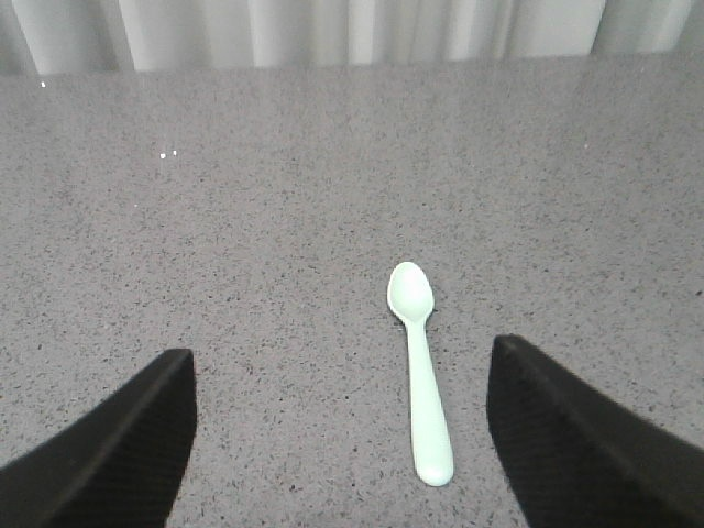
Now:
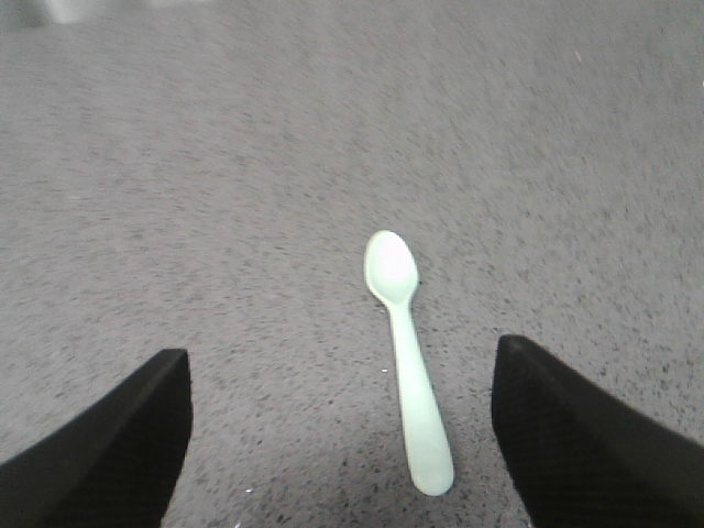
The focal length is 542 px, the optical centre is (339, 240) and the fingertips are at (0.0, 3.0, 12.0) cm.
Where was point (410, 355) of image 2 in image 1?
[422, 366]
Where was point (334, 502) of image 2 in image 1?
[343, 480]
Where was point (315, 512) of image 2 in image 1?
[324, 486]
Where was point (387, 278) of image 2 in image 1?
[407, 300]
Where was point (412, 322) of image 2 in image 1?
[426, 339]
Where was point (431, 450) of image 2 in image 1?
[435, 447]
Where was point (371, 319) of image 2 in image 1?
[389, 334]
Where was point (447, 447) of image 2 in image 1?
[449, 446]
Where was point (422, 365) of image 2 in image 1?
[432, 376]
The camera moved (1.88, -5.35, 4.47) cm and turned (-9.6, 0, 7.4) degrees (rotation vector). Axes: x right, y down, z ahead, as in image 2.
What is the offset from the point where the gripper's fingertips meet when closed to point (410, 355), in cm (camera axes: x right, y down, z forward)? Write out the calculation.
Match in image 1: (422, 366)
Lens distortion: small
Corrected for the turn = (422, 366) rotated by (9.6, 0, -7.4) degrees = (430, 262)
Shift in y = 262 - 355 = -93 px
Pixels from centre = 262 - 240 = 22 px
Depth = (focal length · move down - pixels from centre · move ahead) / shift = (542 · (-5.35) - 22 · 4.47) / (-93) = (-2899.7 - 98.34) / (-93) = -2998.04 / (-93) = 32.2 cm
Right of the camera = (x - centre x) · depth / focal length = (410 - 339) · 32.2 / 542 = 4.2 cm
Down from the camera = (y - centre y) · depth / focal length = (355 - 240) · 32.2 / 542 = 6.8 cm
Offset = (right, down, depth) - fingertips = (4.2, 6.8, 32.2) - (0.0, 3.0, 12.0) = (4.2, 3.8, 20.2) cm
Between the fingers? no
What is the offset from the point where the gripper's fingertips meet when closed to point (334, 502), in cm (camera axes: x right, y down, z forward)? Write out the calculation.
Match in image 1: (343, 480)
Lens distortion: small
Corrected for the turn = (343, 480) rotated by (9.6, 0, -7.4) degrees = (366, 376)
Shift in y = 376 - 502 = -126 px
Pixels from centre = 376 - 240 = 136 px
Depth = (focal length · move down - pixels from centre · move ahead) / shift = (542 · (-5.35) - 136 · 4.47) / (-126) = (-2899.7 - 607.92) / (-126) = -3507.62 / (-126) = 27.8 cm
Right of the camera ≈ -0.2 cm
Down from the camera ≈ 13.3 cm
Offset = (right, down, depth) - fingertips = (-0.2, 13.3, 27.8) - (0.0, 3.0, 12.0) = (-0.2, 10.3, 15.8) cm
Between the fingers? no
